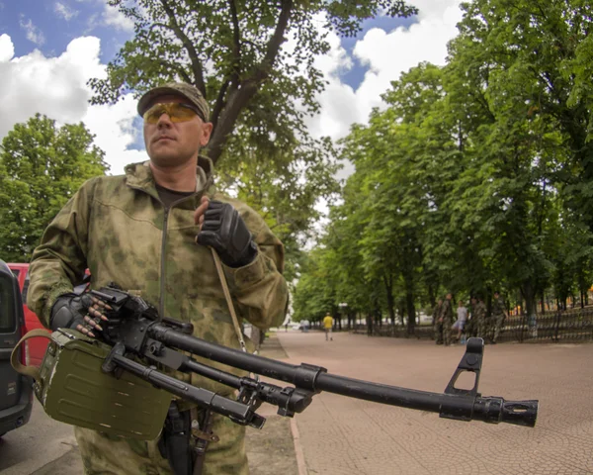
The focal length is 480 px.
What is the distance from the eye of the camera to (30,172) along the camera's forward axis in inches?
1006

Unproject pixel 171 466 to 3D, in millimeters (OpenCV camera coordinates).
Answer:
(-460, 842, 1761)

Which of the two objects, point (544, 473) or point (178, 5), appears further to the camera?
point (178, 5)

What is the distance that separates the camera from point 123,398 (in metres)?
1.62

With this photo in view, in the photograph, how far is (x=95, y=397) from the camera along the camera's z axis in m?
1.56

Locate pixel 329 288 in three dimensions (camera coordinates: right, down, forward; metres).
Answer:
(2.59, 3.98, 37.41)

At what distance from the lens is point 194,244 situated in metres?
2.00

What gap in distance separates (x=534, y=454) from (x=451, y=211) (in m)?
14.8

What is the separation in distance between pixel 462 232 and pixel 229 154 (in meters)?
9.71

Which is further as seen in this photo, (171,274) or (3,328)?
(3,328)

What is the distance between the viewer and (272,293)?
1.89 metres

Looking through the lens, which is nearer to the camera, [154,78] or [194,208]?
[194,208]

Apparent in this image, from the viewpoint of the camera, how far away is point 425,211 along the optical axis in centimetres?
1969

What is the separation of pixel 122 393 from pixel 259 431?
16.4ft

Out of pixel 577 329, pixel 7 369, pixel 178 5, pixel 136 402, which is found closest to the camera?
pixel 136 402

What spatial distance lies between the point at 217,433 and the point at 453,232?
17.5 metres

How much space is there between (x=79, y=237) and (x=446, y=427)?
5508 millimetres

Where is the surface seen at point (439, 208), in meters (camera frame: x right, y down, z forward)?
(5.93, -1.21, 19.88)

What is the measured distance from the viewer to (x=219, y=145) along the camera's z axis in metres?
10.1

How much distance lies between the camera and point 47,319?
1698 millimetres

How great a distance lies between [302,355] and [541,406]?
41.7 ft

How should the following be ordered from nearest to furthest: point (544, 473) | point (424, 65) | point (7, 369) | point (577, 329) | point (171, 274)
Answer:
point (171, 274)
point (544, 473)
point (7, 369)
point (577, 329)
point (424, 65)

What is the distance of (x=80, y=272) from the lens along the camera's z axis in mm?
2068
